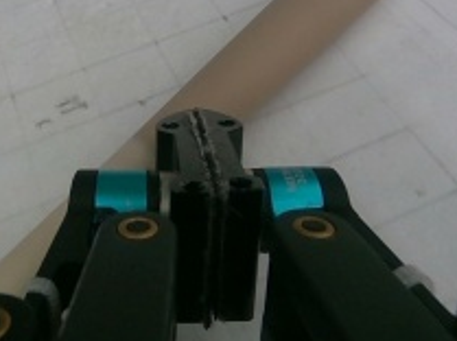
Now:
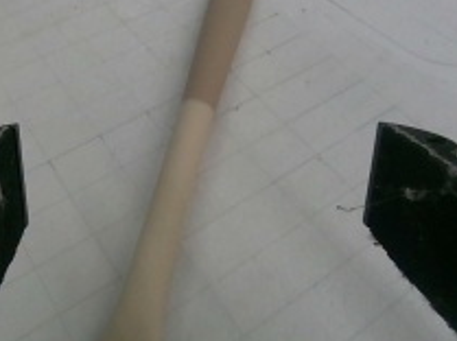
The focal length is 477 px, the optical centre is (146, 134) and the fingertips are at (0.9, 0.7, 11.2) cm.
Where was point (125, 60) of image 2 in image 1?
[18, 15]
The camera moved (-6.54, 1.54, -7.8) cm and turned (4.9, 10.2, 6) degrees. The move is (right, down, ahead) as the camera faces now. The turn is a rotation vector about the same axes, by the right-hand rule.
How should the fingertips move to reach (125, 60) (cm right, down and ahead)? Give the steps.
Match in image 1: (18, 15)
Lens distortion: small
Without the rotation = (18, 15) rotated by (-4.9, -10.2, -6) degrees = (-86, 70)
Shift in x = -86 - 125 = -211 px
Pixels from centre = -86 - 146 = -232 px
Depth = (focal length · move right - pixels from centre · move ahead) / shift = (477 · (-6.54) - (-232) · (-7.8)) / (-211) = (-3119.58 - 1809.6) / (-211) = -4929.18 / (-211) = 23.4 cm
Right of the camera = (x - centre x) · depth / focal length = (125 - 146) · 23.4 / 477 = -1.0 cm
Down from the camera = (y - centre y) · depth / focal length = (60 - 134) · 23.4 / 477 = -3.6 cm
From the fingertips = (right, down, depth) - fingertips = (-1.0, -3.6, 23.4) - (0.9, 0.7, 11.2) = (-1.9, -4.3, 12.2) cm
Between the fingers? no
